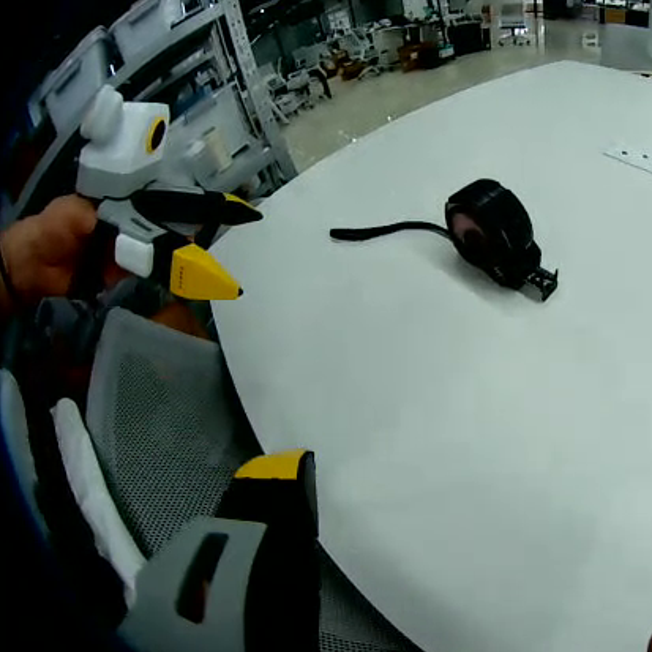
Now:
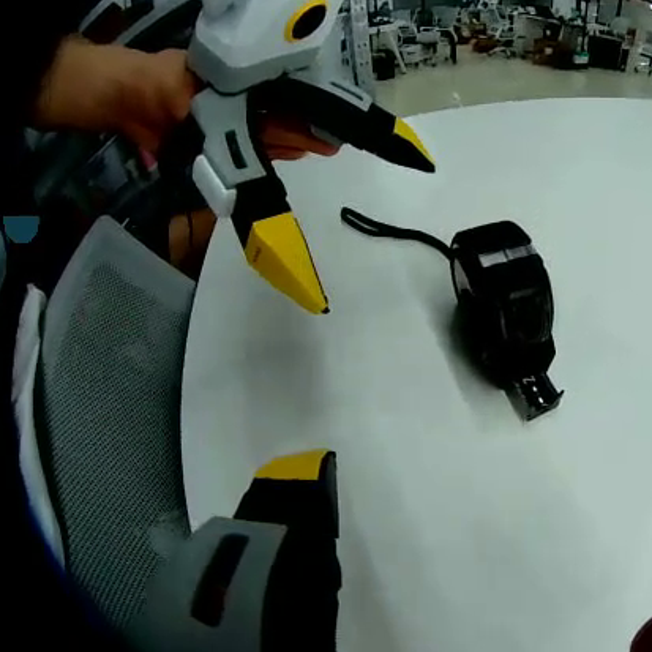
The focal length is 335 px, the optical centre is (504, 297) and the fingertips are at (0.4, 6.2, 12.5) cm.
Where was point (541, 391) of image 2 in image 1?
[543, 278]
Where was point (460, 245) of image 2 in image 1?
[455, 202]
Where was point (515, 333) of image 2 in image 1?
[515, 243]
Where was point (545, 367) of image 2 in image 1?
[538, 263]
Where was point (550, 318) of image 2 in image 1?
[529, 229]
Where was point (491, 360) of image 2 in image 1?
[503, 271]
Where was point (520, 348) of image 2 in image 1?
[520, 253]
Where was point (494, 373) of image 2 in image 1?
[508, 280]
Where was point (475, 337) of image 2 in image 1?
[484, 262]
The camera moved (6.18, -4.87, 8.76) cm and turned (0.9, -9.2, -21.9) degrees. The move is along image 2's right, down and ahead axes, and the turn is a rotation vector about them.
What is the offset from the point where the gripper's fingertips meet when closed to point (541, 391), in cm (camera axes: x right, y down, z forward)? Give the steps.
In image 1: (543, 278)
Lens distortion: small
With the camera's turn undone = (543, 278) rotated by (-0.9, 9.2, 21.9) degrees = (601, 309)
Parallax in y = 309 - 391 = -82 px
Pixels from centre = 309 - 297 = 12 px
Depth = (focal length * move down - pixels from centre * move ahead) / parallax = (335 * (-4.87) - 12 * 8.76) / (-82) = (-1631.45 - 105.12) / (-82) = -1736.57 / (-82) = 21.2 cm
Right of the camera ~ 2.4 cm
Down from the camera ~ 6.2 cm
From the fingertips = (right, down, depth) - fingertips = (2.4, 6.2, 21.2) - (0.4, 6.2, 12.5) = (2.0, 0.0, 8.7) cm
Would the fingertips close on that exact spot? no
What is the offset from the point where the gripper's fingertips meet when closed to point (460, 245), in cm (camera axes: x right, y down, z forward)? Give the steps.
In image 1: (455, 202)
Lens distortion: small
With the camera's turn undone = (455, 202) rotated by (-0.9, 9.2, 21.9) degrees = (546, 207)
Parallax in x = 546 - 460 = 86 px
Pixels from centre = 546 - 504 = 42 px
Depth = (focal length * move right - pixels from centre * move ahead) / parallax = (335 * 6.18 - 42 * 8.76) / 86 = (2070.3 - 367.92) / 86 = 1702.38 / 86 = 19.8 cm
Right of the camera = (x - centre x) * depth / focal length = (460 - 504) * 19.8 / 335 = -2.6 cm
Down from the camera = (y - centre y) * depth / focal length = (245 - 297) * 19.8 / 335 = -3.1 cm
From the fingertips = (right, down, depth) - fingertips = (-2.6, -3.1, 19.8) - (0.4, 6.2, 12.5) = (-3.0, -9.3, 7.3) cm
Would the fingertips close on that exact spot? no
